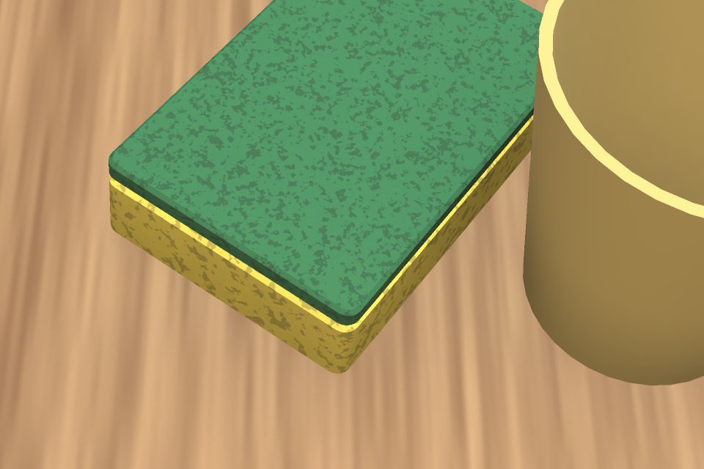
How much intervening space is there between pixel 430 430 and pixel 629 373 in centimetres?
5.1

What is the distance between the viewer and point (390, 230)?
14.68 inches

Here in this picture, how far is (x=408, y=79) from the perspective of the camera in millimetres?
401

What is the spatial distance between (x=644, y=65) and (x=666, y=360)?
7.2cm

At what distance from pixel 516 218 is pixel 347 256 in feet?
0.215

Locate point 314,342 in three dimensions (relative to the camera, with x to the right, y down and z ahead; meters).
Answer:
(-0.009, 0.025, 0.374)

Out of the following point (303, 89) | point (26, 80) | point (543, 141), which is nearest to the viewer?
point (543, 141)

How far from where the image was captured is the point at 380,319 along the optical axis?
0.381m

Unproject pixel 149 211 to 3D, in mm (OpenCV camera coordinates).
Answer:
(-48, -5, 379)

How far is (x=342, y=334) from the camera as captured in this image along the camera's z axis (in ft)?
1.199

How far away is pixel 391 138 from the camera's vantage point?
38.9cm

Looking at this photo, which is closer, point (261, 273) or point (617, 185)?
point (617, 185)

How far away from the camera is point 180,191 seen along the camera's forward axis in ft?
1.224

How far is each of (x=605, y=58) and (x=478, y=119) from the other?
3.5 cm

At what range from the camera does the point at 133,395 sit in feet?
1.223

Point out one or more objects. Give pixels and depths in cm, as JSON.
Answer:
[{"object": "sponge", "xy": [331, 159], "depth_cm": 38.3}]

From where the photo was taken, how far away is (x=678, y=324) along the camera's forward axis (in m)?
0.357

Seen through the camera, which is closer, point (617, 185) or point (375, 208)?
point (617, 185)
